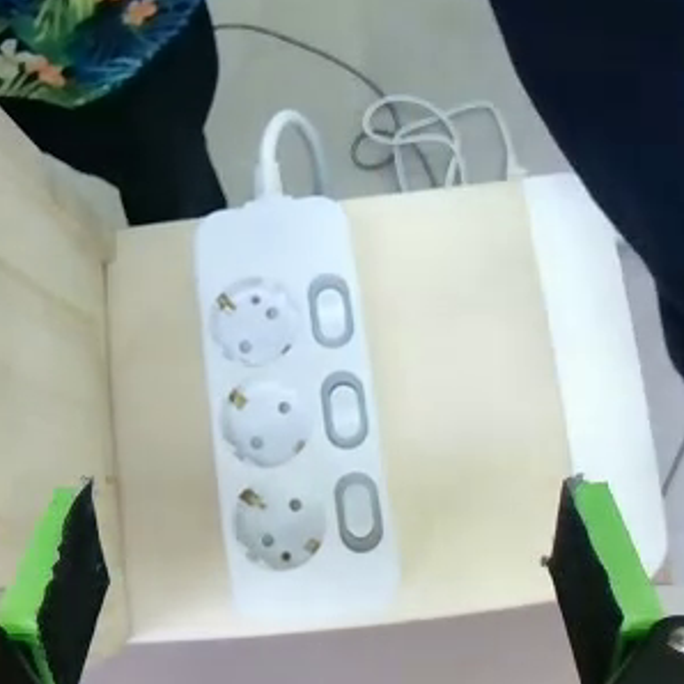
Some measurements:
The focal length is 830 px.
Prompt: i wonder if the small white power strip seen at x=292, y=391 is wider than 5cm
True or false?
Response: True

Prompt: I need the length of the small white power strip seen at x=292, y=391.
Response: 18.2cm

